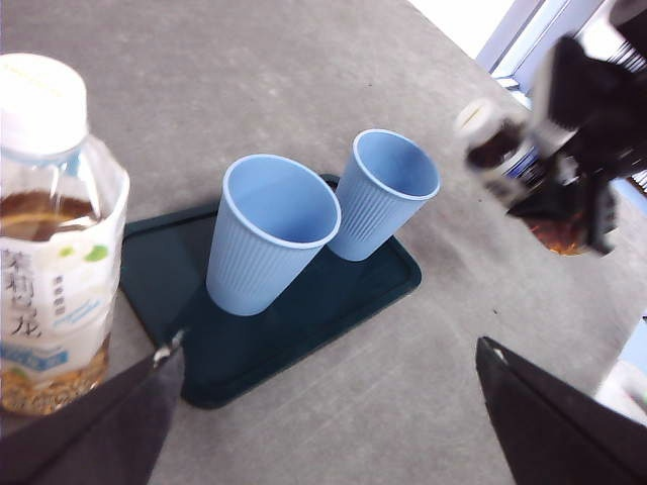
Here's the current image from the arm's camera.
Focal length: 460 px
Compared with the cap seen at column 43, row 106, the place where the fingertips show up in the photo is lower.
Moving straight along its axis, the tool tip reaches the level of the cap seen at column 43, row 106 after 1.7 inches.
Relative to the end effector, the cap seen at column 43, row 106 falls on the left.
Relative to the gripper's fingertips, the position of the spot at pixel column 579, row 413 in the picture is lower.
